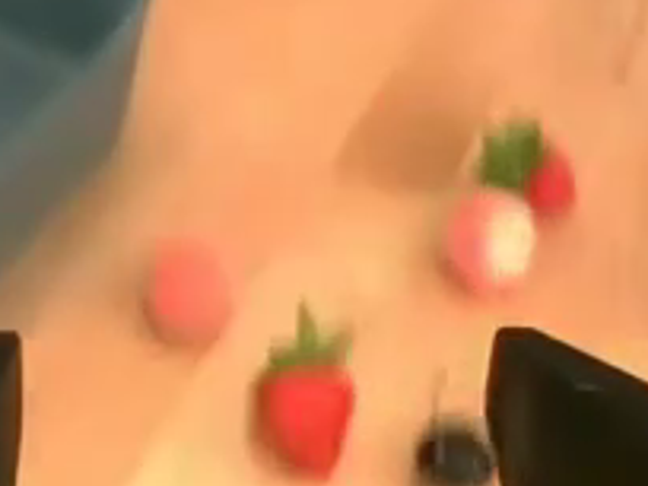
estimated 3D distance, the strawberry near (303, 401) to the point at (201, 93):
184 mm.
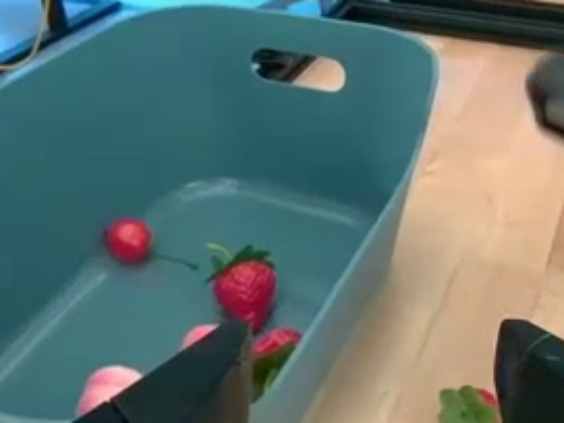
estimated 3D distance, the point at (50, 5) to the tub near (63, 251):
2951 mm.
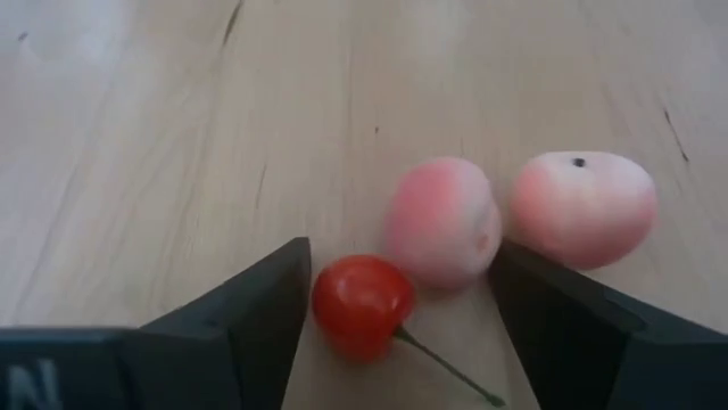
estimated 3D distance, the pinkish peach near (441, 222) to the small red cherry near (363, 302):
26 mm.
